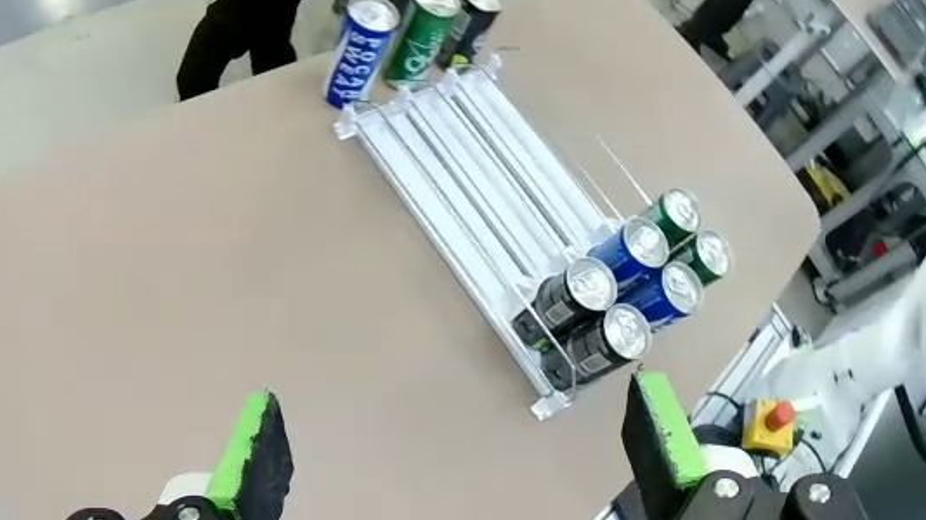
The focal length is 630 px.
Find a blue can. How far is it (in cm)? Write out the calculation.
Position in the image: (371, 19)
Edges: (339, 46), (382, 58)
Apparent size = √((382 − 339)² + (58 − 46)²) = 45 px
Real size ≈ 4.6 cm
Distance from the camera = focal length × real size ÷ apparent size = 630 × 4.6 ÷ 45 = 64.4 cm
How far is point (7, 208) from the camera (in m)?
0.519
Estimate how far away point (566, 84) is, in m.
0.845
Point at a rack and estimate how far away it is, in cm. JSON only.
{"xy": [503, 210], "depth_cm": 69.7}
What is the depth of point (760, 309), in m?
0.777
